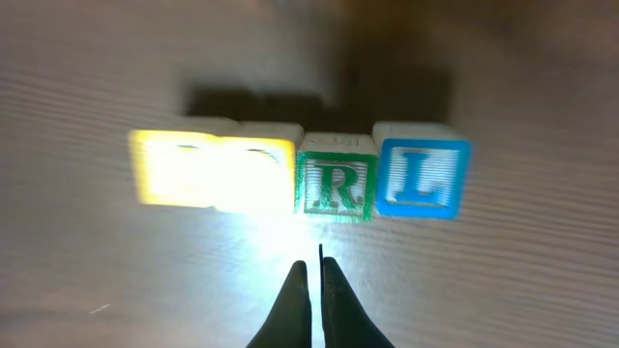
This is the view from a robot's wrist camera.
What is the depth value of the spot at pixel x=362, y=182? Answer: around 12.2 cm
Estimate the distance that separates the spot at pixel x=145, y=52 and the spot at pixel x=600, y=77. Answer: around 19.8 cm
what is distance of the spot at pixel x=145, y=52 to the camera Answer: around 14.5 cm
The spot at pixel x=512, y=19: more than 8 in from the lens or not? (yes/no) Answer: no
